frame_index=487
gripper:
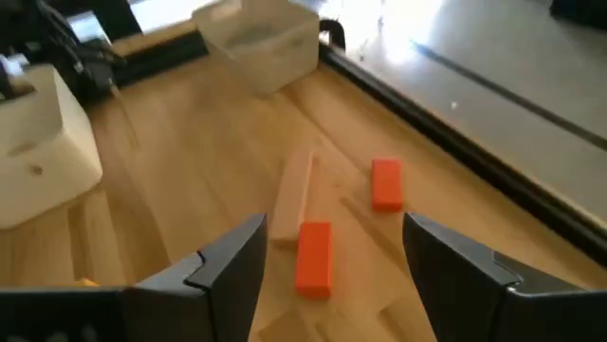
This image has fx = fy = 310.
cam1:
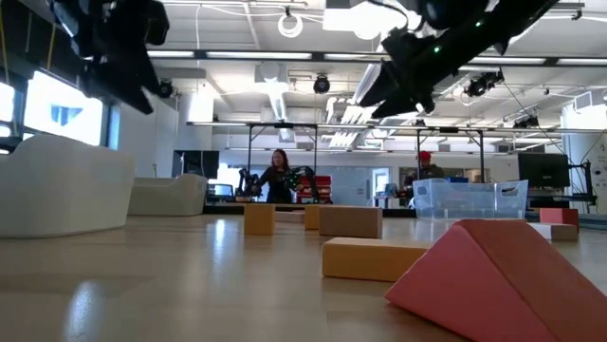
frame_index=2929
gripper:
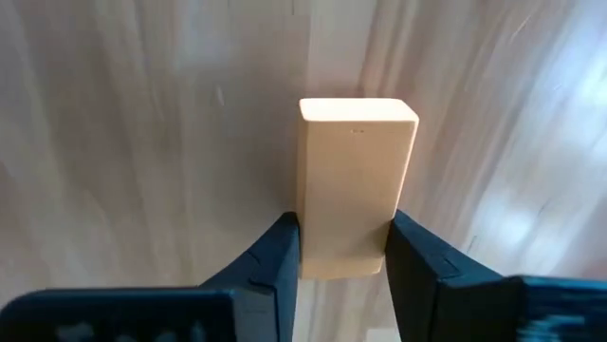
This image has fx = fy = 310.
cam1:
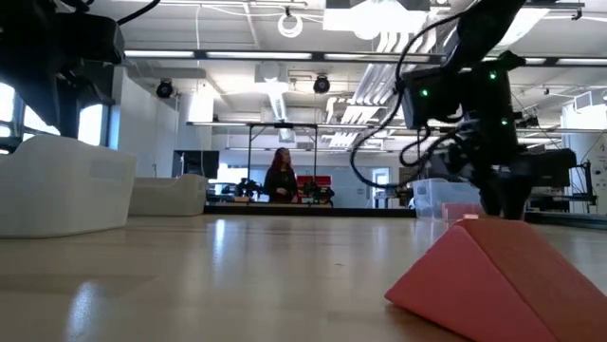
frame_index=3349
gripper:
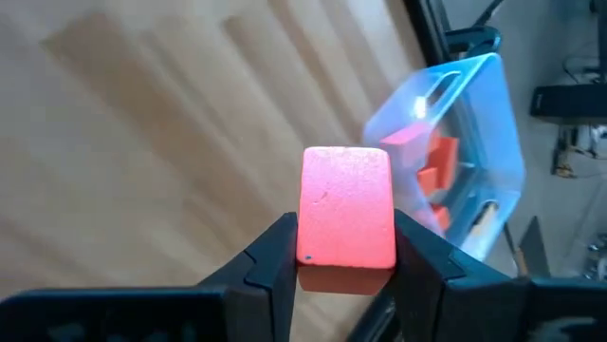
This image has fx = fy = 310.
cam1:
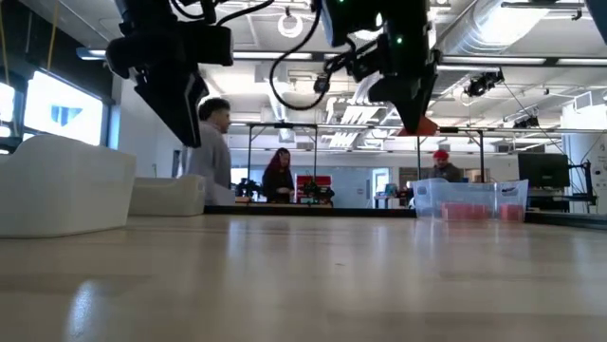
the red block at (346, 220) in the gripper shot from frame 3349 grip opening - 28 mm.
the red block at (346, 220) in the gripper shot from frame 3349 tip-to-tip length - 47 mm.
